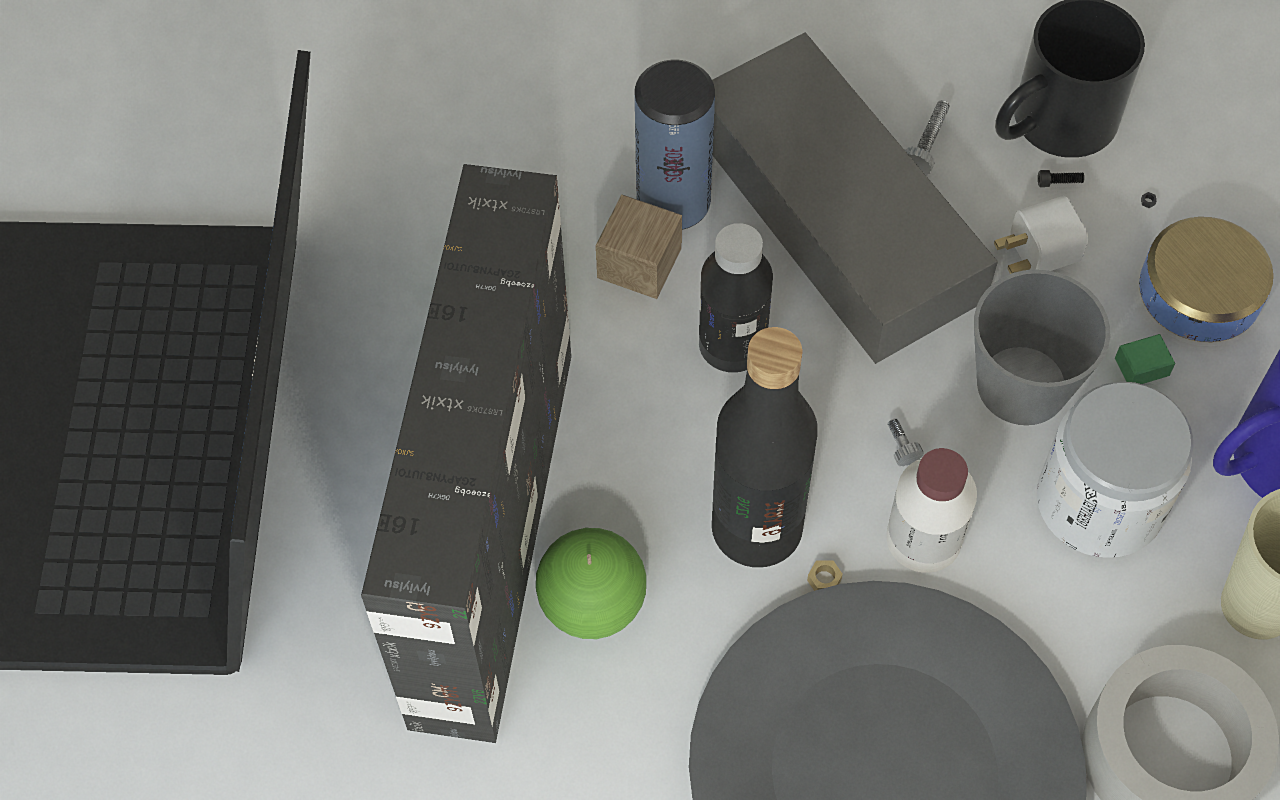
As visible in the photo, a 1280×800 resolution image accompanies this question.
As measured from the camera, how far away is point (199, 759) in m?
1.224

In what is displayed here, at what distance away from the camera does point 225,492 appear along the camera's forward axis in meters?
1.297

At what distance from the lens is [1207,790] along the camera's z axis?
116.0cm

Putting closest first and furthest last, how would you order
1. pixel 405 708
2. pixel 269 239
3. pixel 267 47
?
pixel 405 708 → pixel 269 239 → pixel 267 47

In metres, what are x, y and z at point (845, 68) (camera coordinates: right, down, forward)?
(0.153, -0.247, 1.472)

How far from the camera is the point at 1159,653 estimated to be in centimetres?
120.0

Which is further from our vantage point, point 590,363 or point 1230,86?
point 1230,86

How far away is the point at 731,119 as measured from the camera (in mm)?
1386

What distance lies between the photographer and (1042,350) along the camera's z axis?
1349 mm

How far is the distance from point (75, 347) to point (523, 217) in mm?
382

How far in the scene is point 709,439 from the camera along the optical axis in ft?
4.352

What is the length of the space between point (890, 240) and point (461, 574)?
17.39 inches

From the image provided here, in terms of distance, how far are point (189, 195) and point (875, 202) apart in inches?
19.31

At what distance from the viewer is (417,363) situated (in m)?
1.105

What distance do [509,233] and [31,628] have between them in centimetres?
40.7

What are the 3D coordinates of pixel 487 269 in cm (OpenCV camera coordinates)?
(-8.7, -7.5, 113.4)

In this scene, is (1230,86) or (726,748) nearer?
(726,748)
